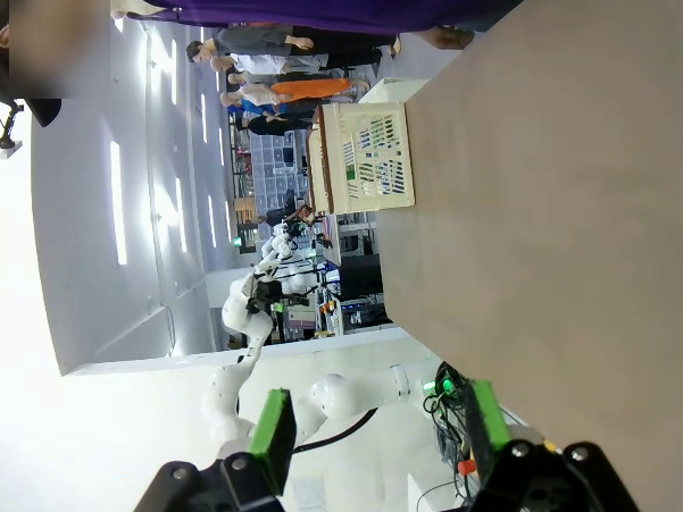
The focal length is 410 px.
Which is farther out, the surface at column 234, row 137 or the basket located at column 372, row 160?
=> The surface at column 234, row 137
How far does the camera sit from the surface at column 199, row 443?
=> About 1.84 m
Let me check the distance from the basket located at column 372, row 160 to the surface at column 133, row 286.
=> About 2.70 m
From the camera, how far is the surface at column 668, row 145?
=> About 0.26 m
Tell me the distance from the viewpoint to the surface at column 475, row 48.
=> About 0.54 m
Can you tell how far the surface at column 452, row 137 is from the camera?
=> About 0.68 m
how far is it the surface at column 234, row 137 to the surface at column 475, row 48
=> About 5.93 m
